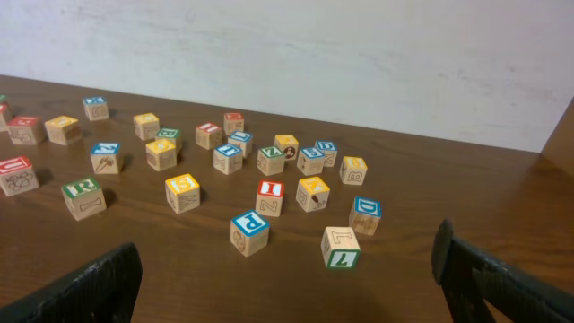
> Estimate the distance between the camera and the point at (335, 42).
54.2 cm.
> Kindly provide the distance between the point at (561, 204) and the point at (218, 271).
55.2 cm.
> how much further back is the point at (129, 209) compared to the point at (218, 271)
5.4 cm.
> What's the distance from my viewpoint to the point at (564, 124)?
59.5 cm.
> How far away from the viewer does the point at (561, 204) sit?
47.0 cm.
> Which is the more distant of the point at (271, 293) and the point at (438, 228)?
The point at (438, 228).
